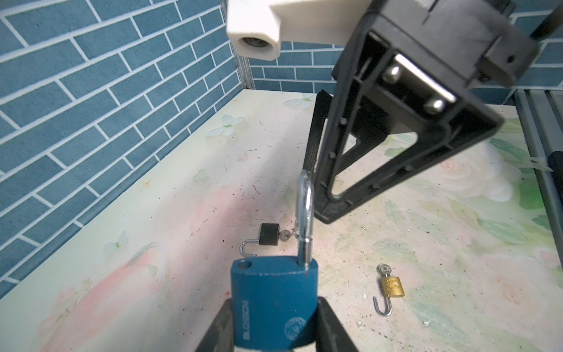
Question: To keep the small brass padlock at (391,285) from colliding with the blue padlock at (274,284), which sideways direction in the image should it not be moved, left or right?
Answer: Left.

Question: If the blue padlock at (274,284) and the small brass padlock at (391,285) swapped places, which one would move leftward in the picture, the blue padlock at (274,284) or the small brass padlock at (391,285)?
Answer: The small brass padlock.

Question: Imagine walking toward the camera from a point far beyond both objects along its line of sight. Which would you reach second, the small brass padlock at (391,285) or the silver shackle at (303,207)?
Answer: The silver shackle.

